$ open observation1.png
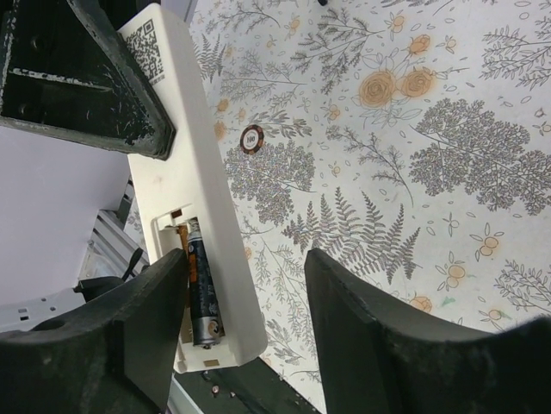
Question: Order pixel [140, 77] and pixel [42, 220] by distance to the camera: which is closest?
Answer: pixel [140, 77]

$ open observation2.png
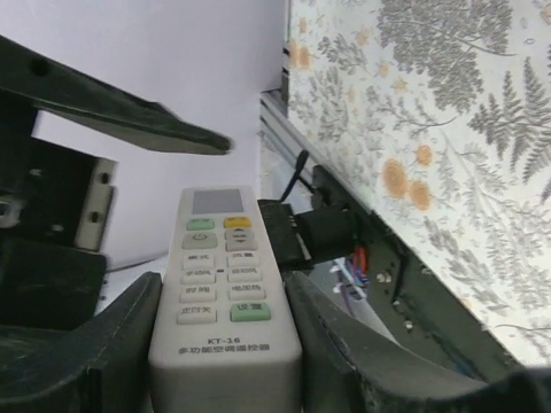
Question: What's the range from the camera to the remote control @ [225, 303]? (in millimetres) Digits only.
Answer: 132

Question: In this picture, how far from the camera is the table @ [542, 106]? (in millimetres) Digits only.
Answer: 331

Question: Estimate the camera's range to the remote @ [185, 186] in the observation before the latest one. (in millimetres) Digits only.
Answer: 139

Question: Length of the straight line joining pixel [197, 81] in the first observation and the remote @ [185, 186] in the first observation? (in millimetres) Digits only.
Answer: 47

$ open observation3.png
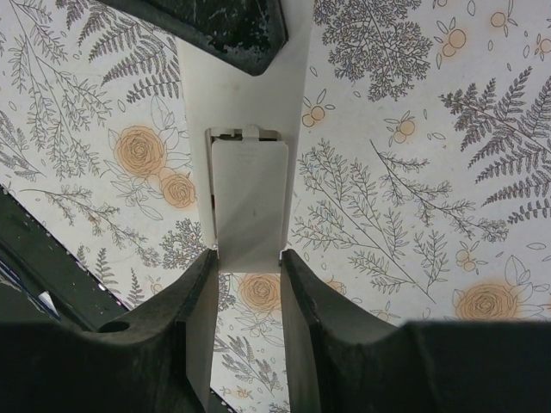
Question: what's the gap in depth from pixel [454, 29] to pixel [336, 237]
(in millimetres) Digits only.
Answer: 48

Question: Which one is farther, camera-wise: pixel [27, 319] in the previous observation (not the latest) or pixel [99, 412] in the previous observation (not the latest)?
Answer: pixel [27, 319] in the previous observation (not the latest)

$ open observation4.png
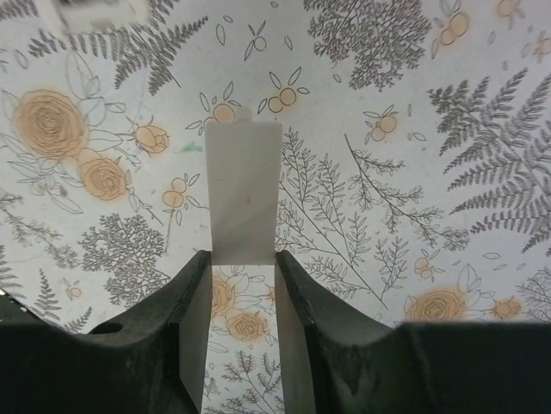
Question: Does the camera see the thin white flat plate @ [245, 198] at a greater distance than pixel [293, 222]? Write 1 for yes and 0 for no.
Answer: 0

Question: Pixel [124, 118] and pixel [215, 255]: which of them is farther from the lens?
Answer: pixel [124, 118]

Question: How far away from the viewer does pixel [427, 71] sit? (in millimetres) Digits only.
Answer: 212

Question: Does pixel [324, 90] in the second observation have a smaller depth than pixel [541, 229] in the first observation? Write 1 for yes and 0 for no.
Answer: 0

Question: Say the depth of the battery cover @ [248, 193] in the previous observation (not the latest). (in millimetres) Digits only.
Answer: 128

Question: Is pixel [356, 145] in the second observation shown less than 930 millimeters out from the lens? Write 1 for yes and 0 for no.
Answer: 1

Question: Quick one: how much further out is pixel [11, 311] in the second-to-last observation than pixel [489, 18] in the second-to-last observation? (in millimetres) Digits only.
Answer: 93

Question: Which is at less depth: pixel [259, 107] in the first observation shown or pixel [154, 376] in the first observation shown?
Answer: pixel [154, 376] in the first observation shown

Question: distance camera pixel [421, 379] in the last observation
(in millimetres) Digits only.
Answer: 32

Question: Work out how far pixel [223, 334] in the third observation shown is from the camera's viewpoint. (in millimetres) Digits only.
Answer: 321

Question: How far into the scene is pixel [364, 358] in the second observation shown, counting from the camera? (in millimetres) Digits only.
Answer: 81

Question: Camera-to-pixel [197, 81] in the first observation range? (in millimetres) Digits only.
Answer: 155

